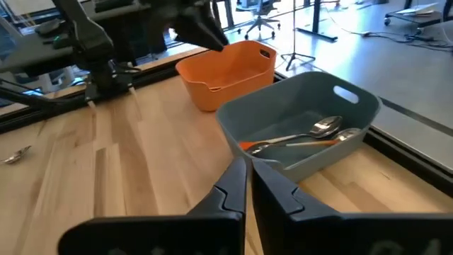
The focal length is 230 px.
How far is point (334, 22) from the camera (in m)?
3.352
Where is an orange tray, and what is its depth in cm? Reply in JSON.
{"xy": [224, 74], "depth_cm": 58.4}
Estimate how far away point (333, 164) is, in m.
0.330
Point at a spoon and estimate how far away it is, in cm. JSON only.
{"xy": [326, 127], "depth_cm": 36.5}
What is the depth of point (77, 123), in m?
0.536
